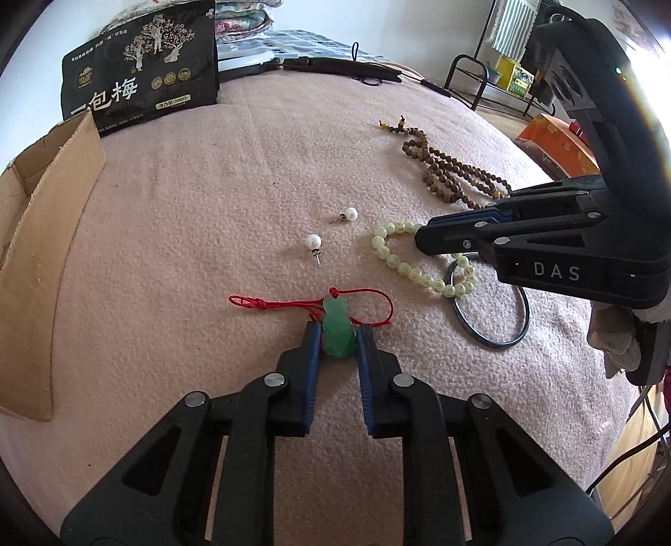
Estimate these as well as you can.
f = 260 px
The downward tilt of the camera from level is 57°.
